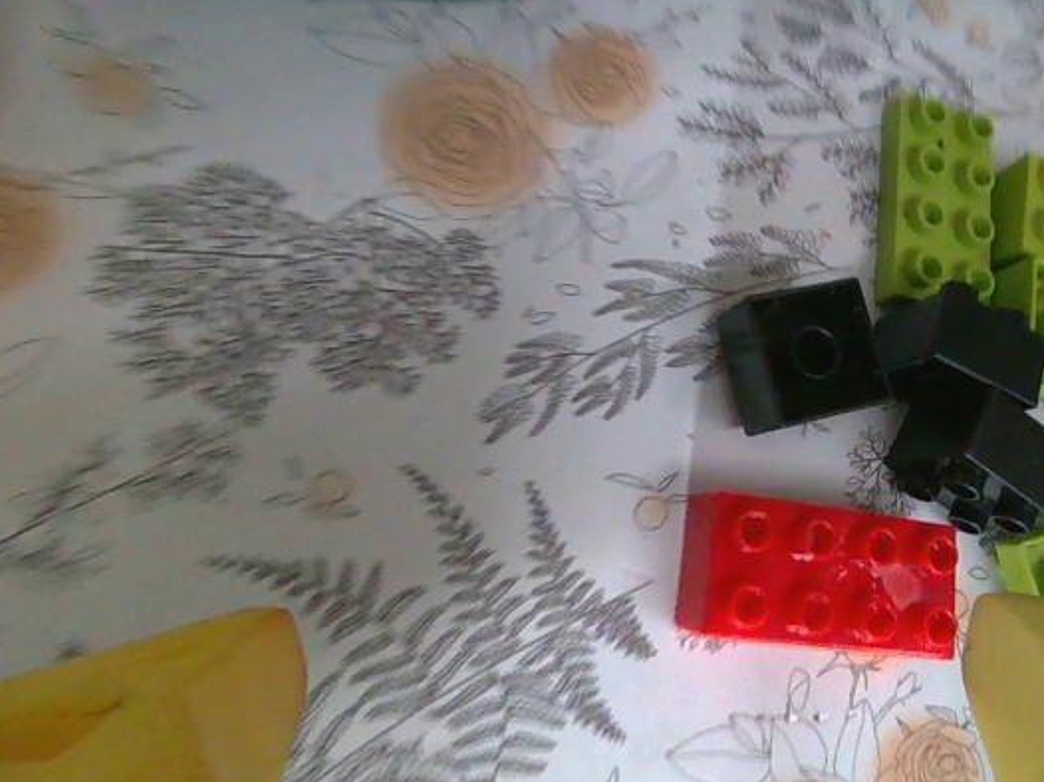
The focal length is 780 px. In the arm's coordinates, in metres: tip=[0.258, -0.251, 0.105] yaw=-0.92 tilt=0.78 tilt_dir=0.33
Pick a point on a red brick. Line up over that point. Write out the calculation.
Red brick: at (820, 570)
Spot straight below the gripper: (518, 614)
Gap right in the image ≈ 0.067 m
Gap up in the image ≈ 0.008 m
Image right, in the arm's axes = (cos(yaw), sin(yaw)) = (cos(-0.92), sin(-0.92)) = (0.606, -0.796)
Image up, in the arm's axes = (-sin(yaw), cos(yaw)) = (0.796, 0.606)
Move = gap right × image right + gap up × image up = 0.067 × (0.606, -0.796) + 0.008 × (0.796, 0.606) = (0.047, -0.048) m
New position = tip + move = (0.258, -0.251) + (0.047, -0.048) = (0.305, -0.299) m
Length of the move = √(0.047² + (-0.048)²) = 0.067 m
Lined up to begin with (within 0.02 m)? 0.067 ≥ 0.02, so no
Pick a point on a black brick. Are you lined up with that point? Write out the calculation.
Black brick: at (983, 457)
Spot straight below the gripper: (518, 614)
Gap right in the image ≈ 0.103 m
Gap up in the image ≈ 0.033 m
Image right, in the arm's axes = (cos(yaw), sin(yaw)) = (cos(-0.92), sin(-0.92)) = (0.606, -0.796)
Image up, in the arm's axes = (-sin(yaw), cos(yaw)) = (0.796, 0.606)
Move = gap right × image right + gap up × image up = 0.103 × (0.606, -0.796) + 0.033 × (0.796, 0.606) = (0.089, -0.062) m
New position = tip + move = (0.258, -0.251) + (0.089, -0.062) = (0.347, -0.313) m
Length of the move = √(0.089² + (-0.062)²) = 0.108 m
Lined up (within 0.02 m)? 0.108 ≥ 0.02, so no
